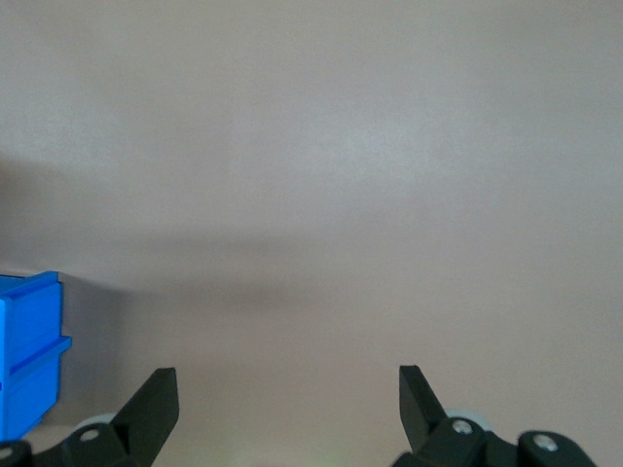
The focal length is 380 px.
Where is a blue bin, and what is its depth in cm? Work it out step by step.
Position in the image: (33, 344)
Edges: (35, 275), (35, 425)
Span in the image = 425 - 275 = 150 px
True span: about 24.1 cm
Distance from the camera = focal length * true span / span in the image = 380 * 24.1 / 150 = 61.1 cm
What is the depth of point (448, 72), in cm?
60.5
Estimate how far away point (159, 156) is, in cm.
62.2
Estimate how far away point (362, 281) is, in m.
0.65
